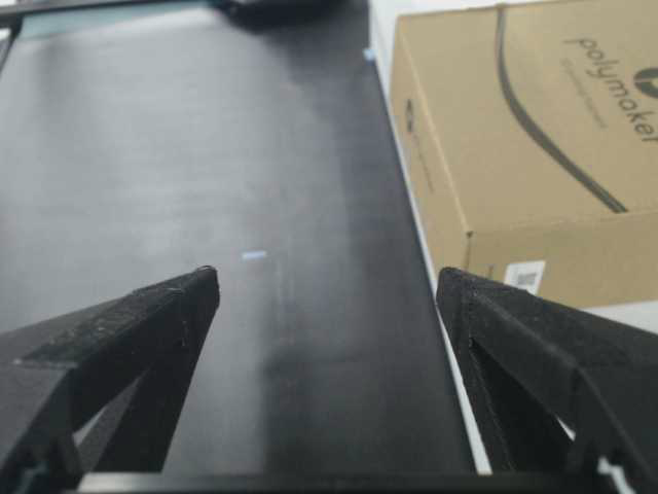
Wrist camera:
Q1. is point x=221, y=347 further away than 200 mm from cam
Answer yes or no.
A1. Yes.

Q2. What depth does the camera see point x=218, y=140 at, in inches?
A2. 24.0 in.

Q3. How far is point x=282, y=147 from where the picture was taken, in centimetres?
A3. 59.9 cm.

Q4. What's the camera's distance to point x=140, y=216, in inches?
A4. 21.6 in.

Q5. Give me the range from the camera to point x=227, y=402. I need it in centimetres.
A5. 42.9 cm.

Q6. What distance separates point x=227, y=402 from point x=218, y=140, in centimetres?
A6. 27.2 cm.

